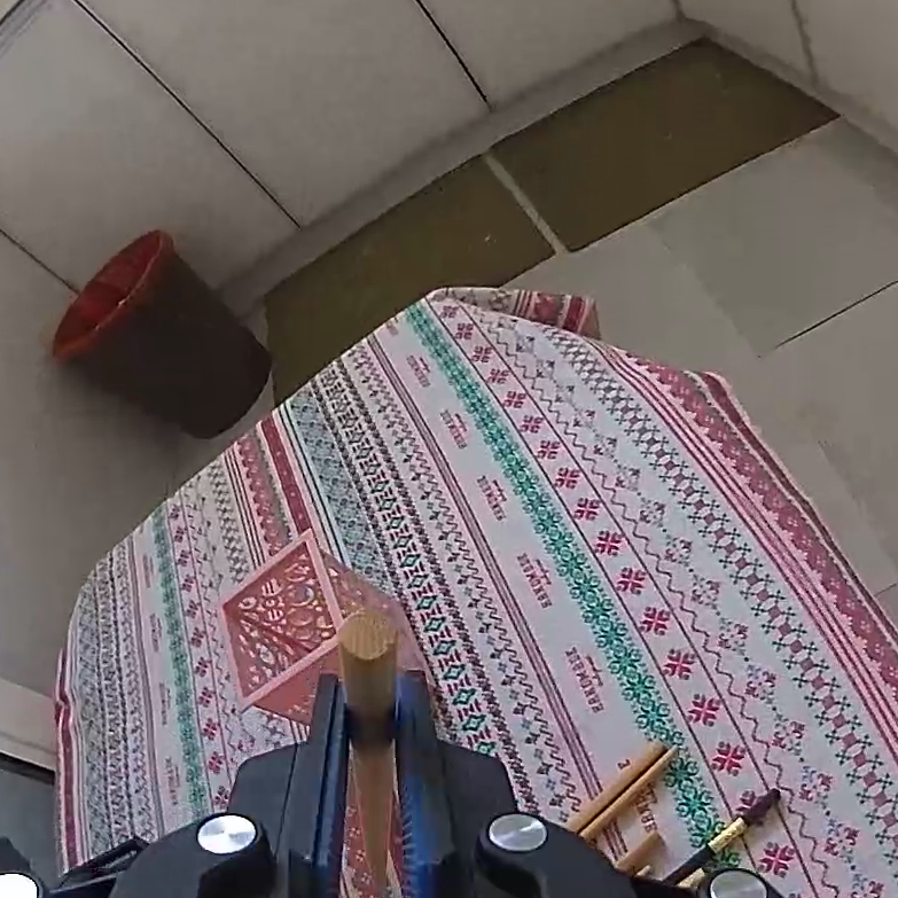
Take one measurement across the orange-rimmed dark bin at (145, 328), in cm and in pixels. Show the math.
Real size ≈ 22.5 cm
Edges: (118, 395), (217, 296)
Size in pixels = sqrt((217 - 118)^2 + (395 - 296)^2) = 140 px
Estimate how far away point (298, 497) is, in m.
0.559
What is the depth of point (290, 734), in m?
0.458
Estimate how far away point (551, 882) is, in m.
0.068
